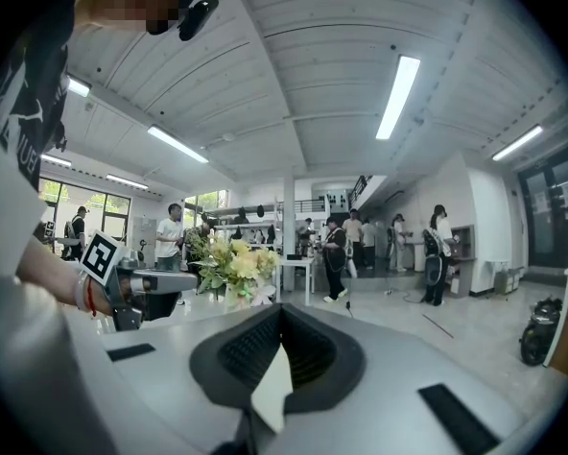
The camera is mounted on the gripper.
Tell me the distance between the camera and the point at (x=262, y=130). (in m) 2.25m
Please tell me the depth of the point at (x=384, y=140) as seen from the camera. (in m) 2.22m
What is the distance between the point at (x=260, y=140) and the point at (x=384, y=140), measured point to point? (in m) 2.40m
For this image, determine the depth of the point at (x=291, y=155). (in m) 3.01m
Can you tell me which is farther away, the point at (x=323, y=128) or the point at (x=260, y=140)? the point at (x=260, y=140)
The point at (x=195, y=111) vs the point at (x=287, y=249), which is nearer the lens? the point at (x=195, y=111)
